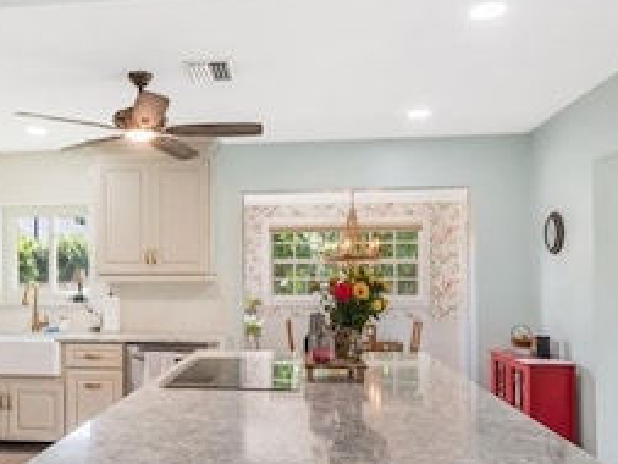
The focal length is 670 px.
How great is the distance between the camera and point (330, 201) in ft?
24.3

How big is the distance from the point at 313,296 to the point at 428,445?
5.91 metres

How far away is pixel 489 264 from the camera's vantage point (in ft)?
17.1

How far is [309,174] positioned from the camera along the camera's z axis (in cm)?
518

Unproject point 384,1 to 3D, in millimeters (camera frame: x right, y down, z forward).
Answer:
(265, -867, 2672)

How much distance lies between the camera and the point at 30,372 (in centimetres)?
461

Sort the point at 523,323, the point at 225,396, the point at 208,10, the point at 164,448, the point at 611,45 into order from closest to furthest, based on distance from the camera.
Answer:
the point at 164,448 → the point at 225,396 → the point at 208,10 → the point at 611,45 → the point at 523,323

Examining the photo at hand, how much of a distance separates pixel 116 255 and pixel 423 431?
12.2 feet

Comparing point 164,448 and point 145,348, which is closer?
point 164,448

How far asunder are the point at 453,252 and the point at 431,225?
0.37 metres

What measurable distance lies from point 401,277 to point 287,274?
49.0 inches

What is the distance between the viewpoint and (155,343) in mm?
4701

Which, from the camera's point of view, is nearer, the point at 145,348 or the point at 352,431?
the point at 352,431

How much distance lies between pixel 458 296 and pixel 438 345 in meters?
0.56

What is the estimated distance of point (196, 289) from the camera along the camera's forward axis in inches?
207

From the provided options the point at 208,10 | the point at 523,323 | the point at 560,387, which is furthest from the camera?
the point at 523,323

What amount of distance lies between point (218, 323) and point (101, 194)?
137cm

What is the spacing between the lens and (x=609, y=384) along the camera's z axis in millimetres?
4039

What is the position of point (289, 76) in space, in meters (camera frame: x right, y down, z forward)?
(-0.13, -0.79, 3.55)

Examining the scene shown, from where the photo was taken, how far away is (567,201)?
451 cm

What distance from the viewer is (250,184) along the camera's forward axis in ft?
17.0

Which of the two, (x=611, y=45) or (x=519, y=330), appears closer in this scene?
(x=611, y=45)

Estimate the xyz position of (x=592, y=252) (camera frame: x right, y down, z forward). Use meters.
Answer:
(1.58, 0.14, 4.10)
